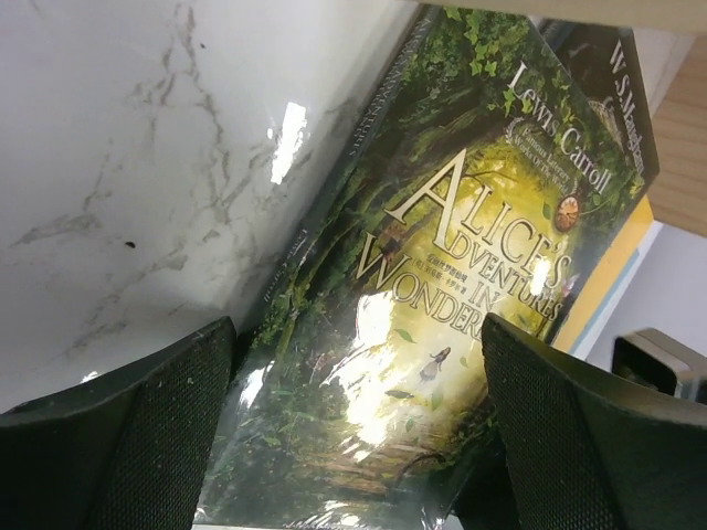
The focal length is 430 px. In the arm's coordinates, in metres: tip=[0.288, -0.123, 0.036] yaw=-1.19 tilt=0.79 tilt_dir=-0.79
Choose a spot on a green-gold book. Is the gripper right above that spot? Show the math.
Green-gold book: pixel (479, 190)
Spot straight below the gripper: (340, 310)
Error right in the image: about 0.067 m
Error up in the image: about 0.028 m
Image right, in the arm's axes = (cos(yaw), sin(yaw)) = (cos(-1.19), sin(-1.19)) = (0.372, -0.928)
Image up, in the arm's axes = (-sin(yaw), cos(yaw)) = (0.928, 0.372)
Move = error right * image right + error up * image up = 0.067 * (0.372, -0.928) + 0.028 * (0.928, 0.372) = (0.051, -0.052) m
Target = tip + move = (0.288, -0.123) + (0.051, -0.052) = (0.339, -0.175) m
Length of the move = sqrt(0.051^2 + (-0.052)^2) = 0.073 m
Lined up (within 0.02 m)? 0.073 >= 0.02, so no
